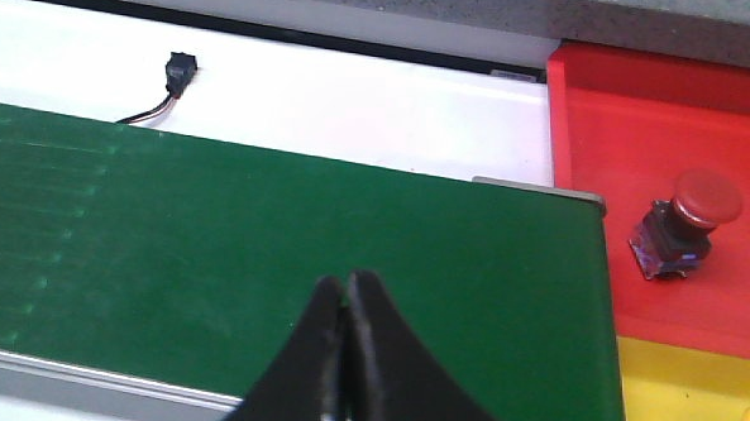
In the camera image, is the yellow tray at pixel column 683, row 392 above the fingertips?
no

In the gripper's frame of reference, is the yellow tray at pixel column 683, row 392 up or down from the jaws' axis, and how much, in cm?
down: 19

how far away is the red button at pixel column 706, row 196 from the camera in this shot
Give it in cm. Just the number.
37

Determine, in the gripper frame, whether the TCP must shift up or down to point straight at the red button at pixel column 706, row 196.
down

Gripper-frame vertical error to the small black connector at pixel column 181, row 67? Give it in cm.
down: 4

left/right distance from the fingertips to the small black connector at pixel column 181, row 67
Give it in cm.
left: 14

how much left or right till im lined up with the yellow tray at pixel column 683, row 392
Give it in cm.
right: 20

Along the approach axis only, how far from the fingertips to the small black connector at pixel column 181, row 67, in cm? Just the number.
40

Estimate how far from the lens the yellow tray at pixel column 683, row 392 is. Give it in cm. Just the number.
37

